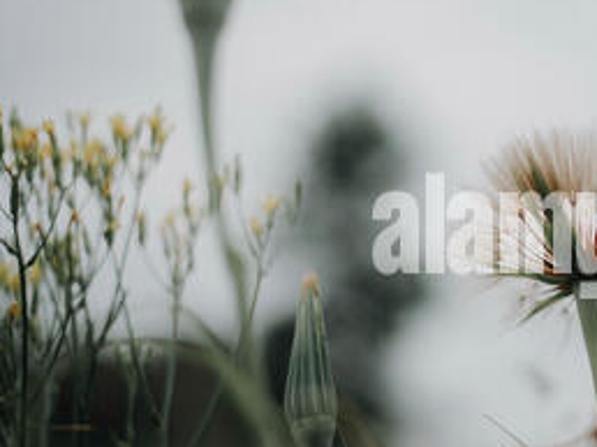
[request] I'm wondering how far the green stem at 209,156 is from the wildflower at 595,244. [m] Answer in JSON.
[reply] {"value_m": 0.143}
